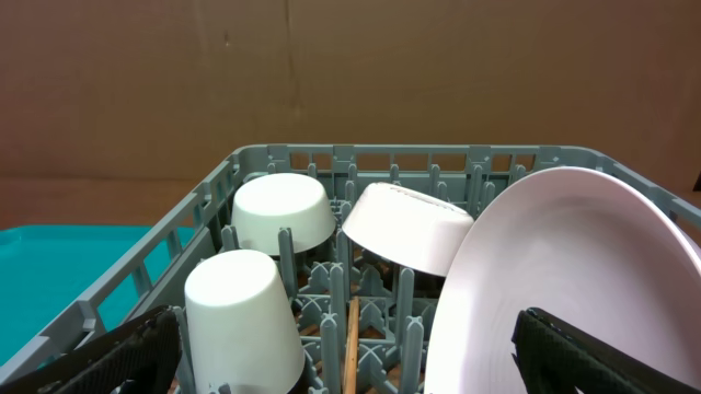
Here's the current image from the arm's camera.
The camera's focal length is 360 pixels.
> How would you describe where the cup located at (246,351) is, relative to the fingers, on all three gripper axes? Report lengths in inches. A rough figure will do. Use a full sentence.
Expressed in the hand's own frame, the displacement to the cup located at (246,351) is 2 inches left, 4 inches down and 3 inches forward.
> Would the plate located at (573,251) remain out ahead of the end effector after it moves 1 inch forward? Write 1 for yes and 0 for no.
1
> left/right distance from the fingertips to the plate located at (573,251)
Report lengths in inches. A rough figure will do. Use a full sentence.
To line the gripper up with the plate located at (573,251), it needs to move 4 inches right.
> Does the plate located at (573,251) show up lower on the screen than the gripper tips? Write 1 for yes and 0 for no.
0.
